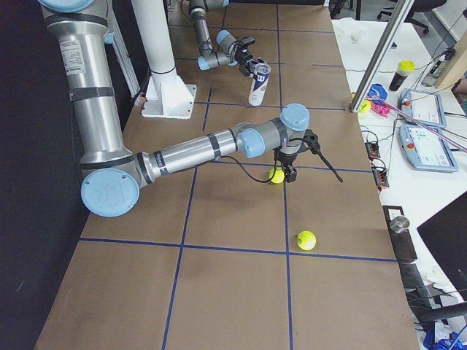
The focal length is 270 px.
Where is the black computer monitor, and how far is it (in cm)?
(445, 235), 88.6 cm
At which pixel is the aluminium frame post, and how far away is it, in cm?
(400, 13), 102.4 cm
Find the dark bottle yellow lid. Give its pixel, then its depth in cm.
(405, 66), 156.0 cm
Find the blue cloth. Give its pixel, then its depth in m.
(377, 92), 1.672 m
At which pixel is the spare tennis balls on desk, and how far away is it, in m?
(365, 107), 1.551 m
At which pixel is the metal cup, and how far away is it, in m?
(398, 224), 1.079 m
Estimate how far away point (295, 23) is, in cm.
197.5
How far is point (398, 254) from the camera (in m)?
1.024
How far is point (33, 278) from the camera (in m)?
0.943
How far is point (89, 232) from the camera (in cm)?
105.0
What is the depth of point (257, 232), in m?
1.053
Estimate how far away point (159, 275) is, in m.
0.959
